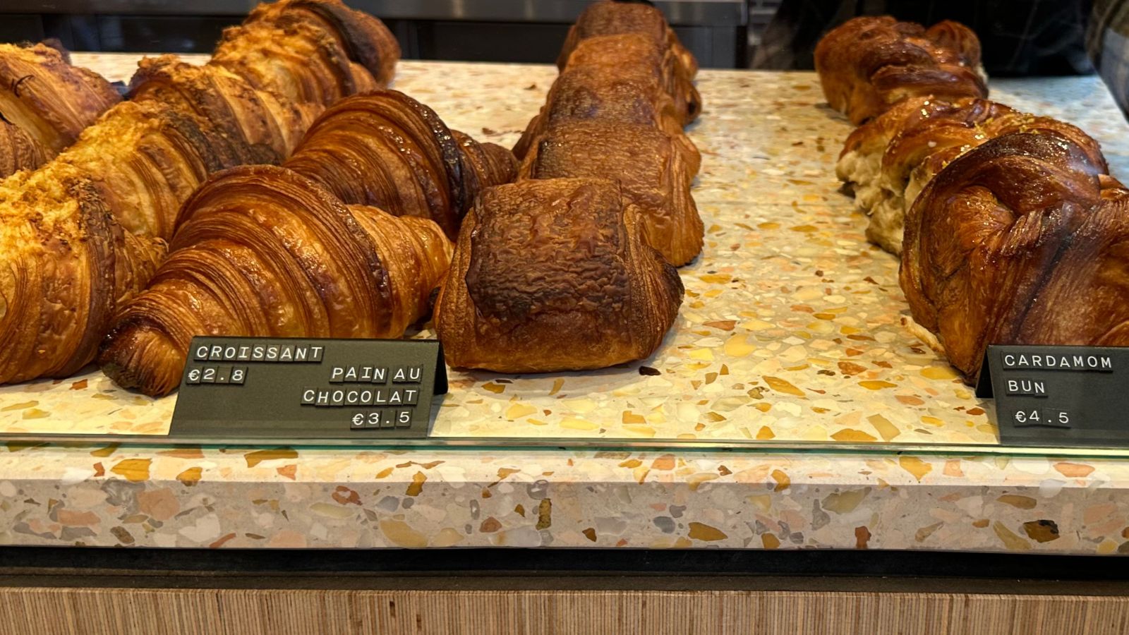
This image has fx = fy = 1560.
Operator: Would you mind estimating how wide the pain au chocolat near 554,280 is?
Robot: ~9.9 centimeters.
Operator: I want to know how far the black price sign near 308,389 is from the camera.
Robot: ~61.5 centimeters.
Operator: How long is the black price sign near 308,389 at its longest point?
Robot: ~10.5 centimeters.
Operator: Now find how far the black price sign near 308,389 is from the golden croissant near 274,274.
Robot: ~6.6 centimeters.
